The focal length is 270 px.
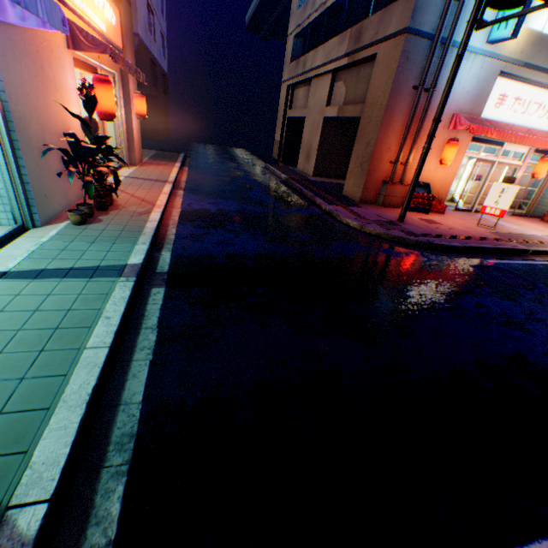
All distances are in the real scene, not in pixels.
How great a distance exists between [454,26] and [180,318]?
1250 cm

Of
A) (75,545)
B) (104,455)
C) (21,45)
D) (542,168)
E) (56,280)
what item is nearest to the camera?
(75,545)

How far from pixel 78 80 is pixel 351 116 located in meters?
11.1

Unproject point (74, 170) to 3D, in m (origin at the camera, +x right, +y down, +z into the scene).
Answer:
(-3.86, -1.99, 5.29)

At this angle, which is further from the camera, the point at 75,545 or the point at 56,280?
the point at 56,280

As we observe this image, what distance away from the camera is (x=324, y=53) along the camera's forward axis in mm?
15055

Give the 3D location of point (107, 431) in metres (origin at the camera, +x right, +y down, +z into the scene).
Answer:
(-1.42, 1.34, 2.33)

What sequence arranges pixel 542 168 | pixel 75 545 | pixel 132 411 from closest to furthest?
pixel 75 545, pixel 132 411, pixel 542 168

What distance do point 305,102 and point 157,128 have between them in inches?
509

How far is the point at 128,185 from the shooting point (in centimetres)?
897

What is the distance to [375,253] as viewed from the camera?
282 inches

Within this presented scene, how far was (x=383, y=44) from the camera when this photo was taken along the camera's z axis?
10219 millimetres

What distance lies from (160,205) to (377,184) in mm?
8626

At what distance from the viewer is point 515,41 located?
10.0 metres

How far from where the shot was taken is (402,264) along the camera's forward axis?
673 centimetres

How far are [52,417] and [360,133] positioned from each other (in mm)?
13006

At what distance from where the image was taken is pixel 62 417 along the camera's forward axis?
7.18 ft

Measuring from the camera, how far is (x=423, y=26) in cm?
912

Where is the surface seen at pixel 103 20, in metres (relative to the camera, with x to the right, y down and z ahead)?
(-4.92, -7.31, 7.89)

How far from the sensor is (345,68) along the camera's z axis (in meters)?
13.4

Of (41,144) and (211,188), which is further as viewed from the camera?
(211,188)

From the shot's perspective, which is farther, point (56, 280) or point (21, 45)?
point (21, 45)

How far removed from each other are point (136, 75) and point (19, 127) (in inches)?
241
